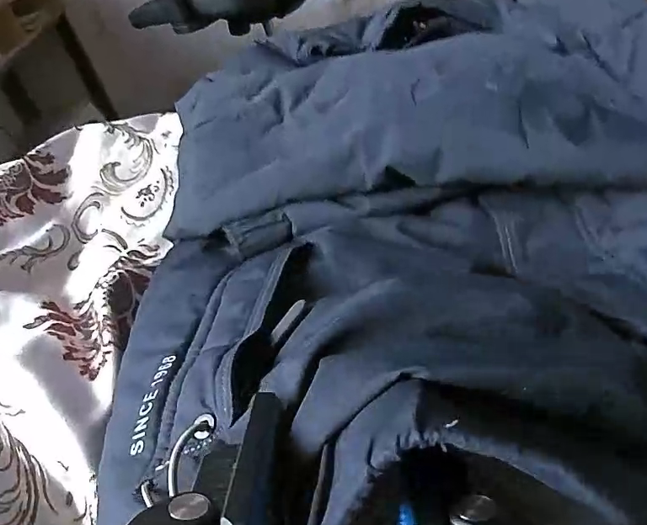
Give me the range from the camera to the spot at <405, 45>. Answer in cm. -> 45.2 cm
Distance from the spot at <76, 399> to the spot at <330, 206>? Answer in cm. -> 18.3 cm
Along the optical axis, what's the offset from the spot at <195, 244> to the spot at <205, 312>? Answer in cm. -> -6.8 cm
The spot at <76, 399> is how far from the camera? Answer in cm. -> 24.6 cm
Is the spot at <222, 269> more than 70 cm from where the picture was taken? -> No
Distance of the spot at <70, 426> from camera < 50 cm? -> Yes
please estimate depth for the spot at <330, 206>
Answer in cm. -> 31.0 cm
